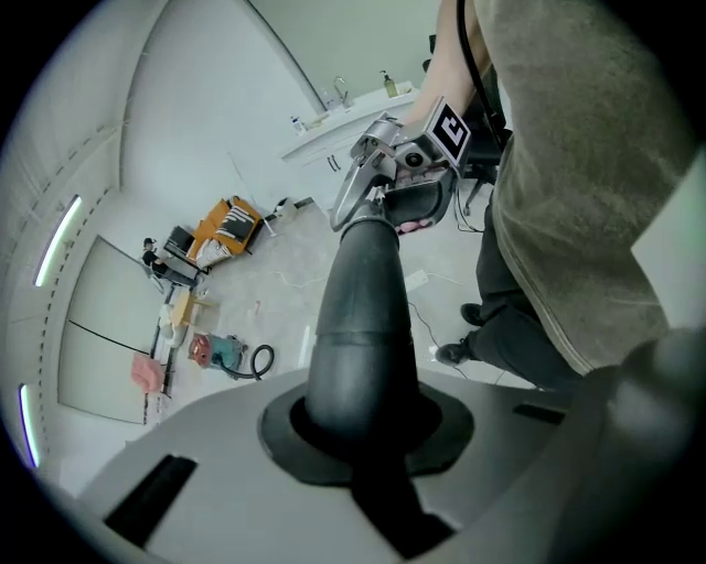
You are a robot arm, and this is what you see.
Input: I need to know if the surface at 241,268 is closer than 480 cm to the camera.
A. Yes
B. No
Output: A
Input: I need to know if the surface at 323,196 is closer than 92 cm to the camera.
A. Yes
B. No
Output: B
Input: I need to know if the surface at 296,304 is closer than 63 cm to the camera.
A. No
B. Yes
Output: A
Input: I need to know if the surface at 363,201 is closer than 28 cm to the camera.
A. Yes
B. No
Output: A
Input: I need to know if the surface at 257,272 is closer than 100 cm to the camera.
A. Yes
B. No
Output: B
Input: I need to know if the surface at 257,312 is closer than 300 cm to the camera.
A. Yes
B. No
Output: A
